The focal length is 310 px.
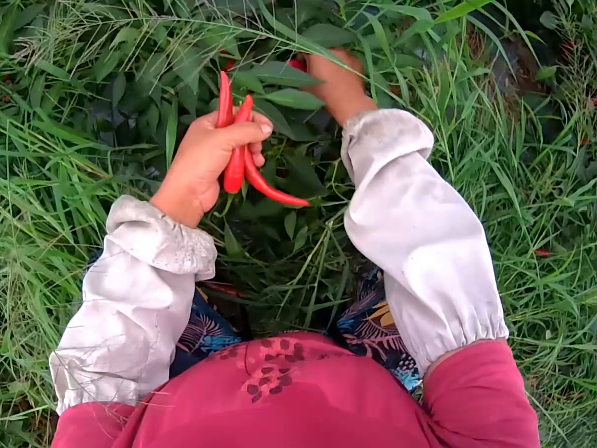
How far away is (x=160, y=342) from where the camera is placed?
27.0 cm

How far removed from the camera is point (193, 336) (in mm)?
362

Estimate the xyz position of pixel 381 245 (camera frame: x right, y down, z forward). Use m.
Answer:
(0.083, 0.020, 0.297)

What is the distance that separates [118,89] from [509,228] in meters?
0.915

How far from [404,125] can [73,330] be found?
42.0cm

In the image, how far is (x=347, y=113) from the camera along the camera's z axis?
0.364 metres

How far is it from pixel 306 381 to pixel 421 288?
0.434ft

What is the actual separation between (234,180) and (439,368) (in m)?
0.272

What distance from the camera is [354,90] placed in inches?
14.26

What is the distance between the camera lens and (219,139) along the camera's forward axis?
0.274 m

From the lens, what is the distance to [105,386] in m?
0.212

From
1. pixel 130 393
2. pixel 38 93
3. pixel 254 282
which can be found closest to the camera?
pixel 130 393

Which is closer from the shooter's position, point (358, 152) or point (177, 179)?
point (177, 179)

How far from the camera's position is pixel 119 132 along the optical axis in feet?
1.847

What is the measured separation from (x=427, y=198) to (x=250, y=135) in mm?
187

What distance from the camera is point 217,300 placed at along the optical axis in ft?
1.747

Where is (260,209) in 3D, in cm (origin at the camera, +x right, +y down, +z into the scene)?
(-6.5, -2.4, 51.8)

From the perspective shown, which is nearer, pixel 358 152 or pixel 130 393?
pixel 130 393

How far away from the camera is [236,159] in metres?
0.313

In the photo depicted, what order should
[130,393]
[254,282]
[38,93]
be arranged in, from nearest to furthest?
[130,393] → [38,93] → [254,282]

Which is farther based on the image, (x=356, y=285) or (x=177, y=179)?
(x=356, y=285)

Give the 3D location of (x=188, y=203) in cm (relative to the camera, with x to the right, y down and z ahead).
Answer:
(-10.6, -2.1, 28.0)

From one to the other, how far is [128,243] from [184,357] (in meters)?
0.187
